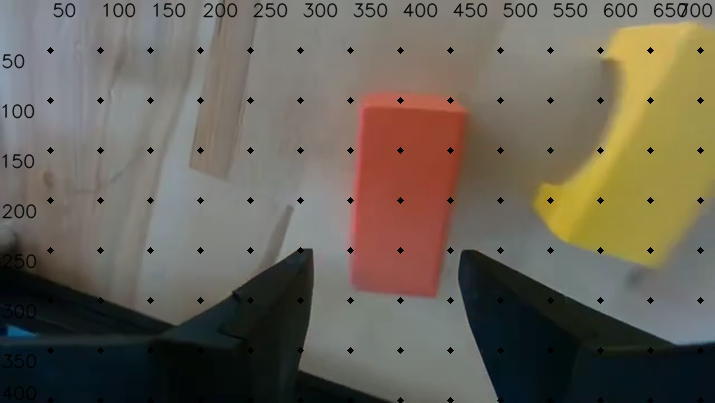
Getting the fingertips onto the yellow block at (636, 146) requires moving 2.5 inches right, 1.5 inches up and 0.1 inches back.
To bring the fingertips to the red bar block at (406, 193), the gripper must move 0.1 inches right, 0.9 inches up and 0.1 inches forward.
